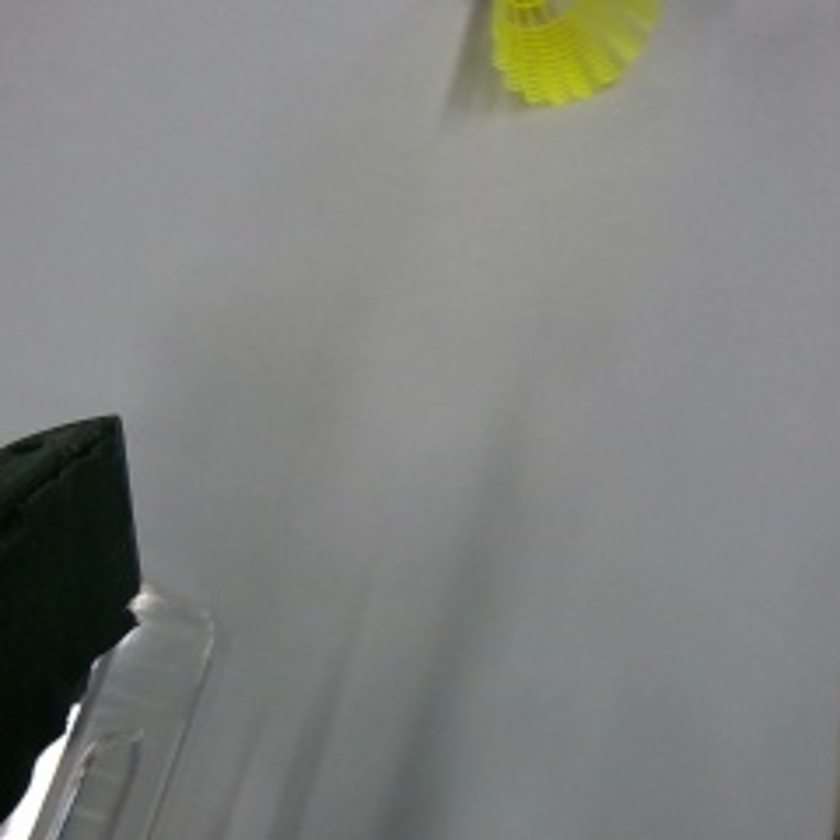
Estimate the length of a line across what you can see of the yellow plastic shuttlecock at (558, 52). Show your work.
Actual size ≈ 5.4 cm
Edges: (495, 52), (638, 52)
Apparent size = 638 - 495 = 143 px
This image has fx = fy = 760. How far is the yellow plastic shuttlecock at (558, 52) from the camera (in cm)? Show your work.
Depth = focal length · actual size / apparent size = 760 · 5.4 / 143 = 28.7 cm
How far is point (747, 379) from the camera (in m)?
0.256
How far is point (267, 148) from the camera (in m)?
0.284
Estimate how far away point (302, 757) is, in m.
0.215
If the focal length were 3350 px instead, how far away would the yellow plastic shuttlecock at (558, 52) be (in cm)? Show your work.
Depth = focal length · actual size / apparent size = 3350 · 5.4 / 143 = 126.5 cm
